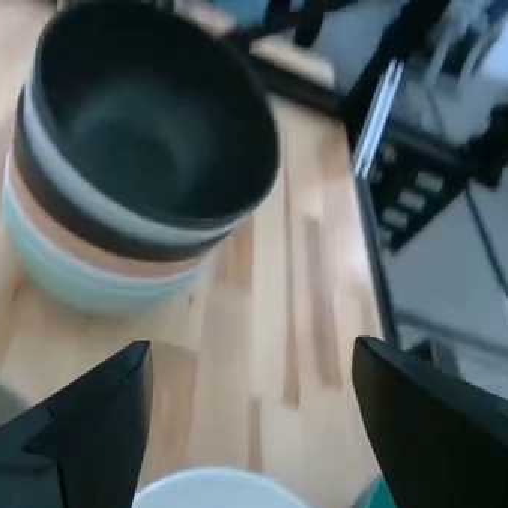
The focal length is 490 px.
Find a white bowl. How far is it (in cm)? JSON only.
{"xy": [223, 504], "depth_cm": 26.0}
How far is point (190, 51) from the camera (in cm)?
32.4
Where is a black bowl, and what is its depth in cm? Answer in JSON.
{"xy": [146, 96], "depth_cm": 34.2}
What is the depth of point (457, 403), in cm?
7.2
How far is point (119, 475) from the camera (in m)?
0.081
